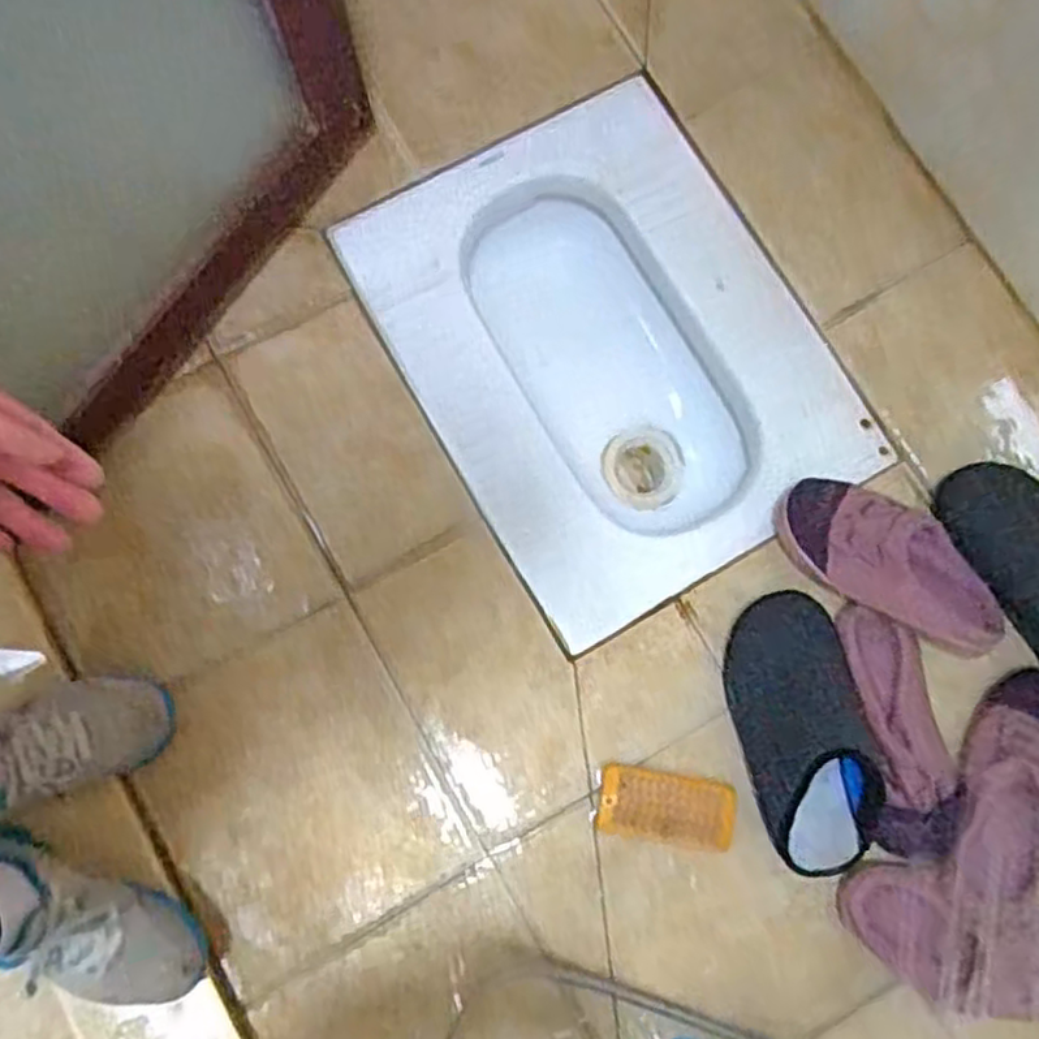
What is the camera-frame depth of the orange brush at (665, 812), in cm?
86.0
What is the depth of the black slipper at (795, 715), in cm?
86.4
